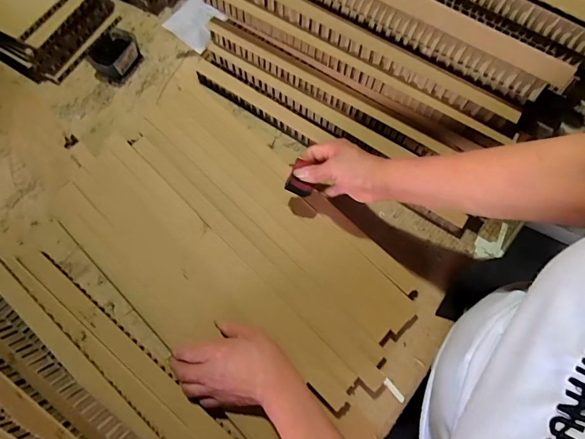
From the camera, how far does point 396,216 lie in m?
0.615

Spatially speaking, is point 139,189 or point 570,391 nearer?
point 570,391

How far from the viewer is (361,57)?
0.549 meters

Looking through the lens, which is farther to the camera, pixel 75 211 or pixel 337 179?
pixel 75 211

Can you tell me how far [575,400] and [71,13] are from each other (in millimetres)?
802

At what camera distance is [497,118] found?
0.507 m

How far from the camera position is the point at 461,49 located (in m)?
0.490

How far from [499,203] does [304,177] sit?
0.240m

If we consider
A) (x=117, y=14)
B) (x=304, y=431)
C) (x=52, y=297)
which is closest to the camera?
(x=304, y=431)

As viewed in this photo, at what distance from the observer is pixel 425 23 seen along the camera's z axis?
487 millimetres

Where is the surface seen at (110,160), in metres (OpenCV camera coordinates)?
(-0.277, -0.089, 0.593)

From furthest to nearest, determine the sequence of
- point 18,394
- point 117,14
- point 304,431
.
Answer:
point 117,14 > point 18,394 > point 304,431

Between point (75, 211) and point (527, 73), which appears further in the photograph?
point (75, 211)

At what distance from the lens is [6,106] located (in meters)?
0.654

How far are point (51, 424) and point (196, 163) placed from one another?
375mm

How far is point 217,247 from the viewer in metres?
0.561

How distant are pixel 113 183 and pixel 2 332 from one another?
0.238 meters

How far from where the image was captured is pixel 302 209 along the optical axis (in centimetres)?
58.1

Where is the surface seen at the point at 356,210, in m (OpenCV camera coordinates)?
(0.099, -0.013, 0.599)

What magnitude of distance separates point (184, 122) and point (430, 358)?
506mm

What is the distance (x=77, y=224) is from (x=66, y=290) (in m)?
0.097

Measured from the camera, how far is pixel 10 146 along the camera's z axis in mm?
630

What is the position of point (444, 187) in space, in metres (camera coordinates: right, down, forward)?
(0.166, -0.035, 0.428)
